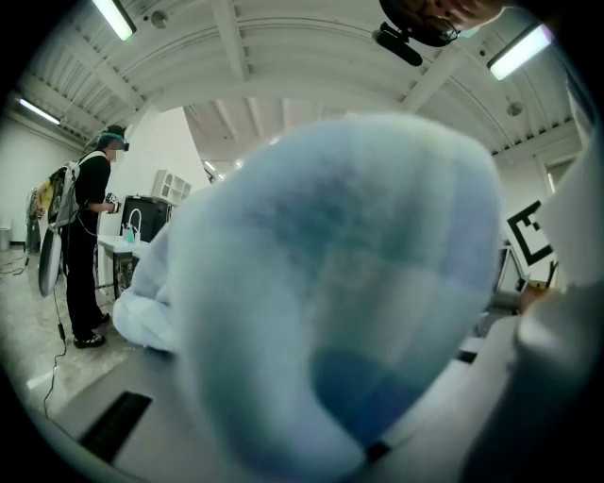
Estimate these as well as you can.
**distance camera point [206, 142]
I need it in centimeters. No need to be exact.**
530 cm from the camera.

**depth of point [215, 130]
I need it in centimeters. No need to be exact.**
I'd say 488 cm.

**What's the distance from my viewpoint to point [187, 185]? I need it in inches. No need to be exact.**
That's 125 in.

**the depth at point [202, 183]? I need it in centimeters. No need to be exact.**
It's 392 cm away.

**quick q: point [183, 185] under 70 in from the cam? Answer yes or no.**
no

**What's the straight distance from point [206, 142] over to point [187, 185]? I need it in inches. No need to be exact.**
~162 in

